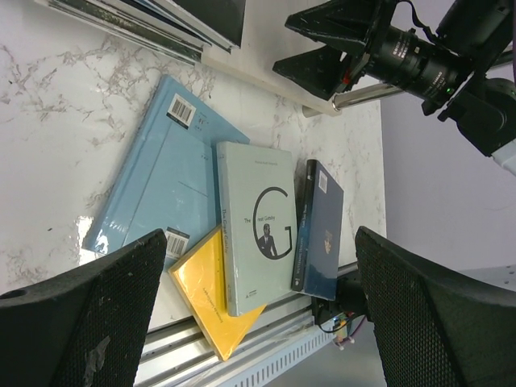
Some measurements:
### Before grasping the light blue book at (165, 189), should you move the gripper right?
no

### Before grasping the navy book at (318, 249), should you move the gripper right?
yes

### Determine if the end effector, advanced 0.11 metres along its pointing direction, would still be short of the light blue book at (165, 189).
yes

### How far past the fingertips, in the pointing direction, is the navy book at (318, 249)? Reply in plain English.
The fingertips would come level with the navy book at (318, 249) after a forward move of 182 millimetres.

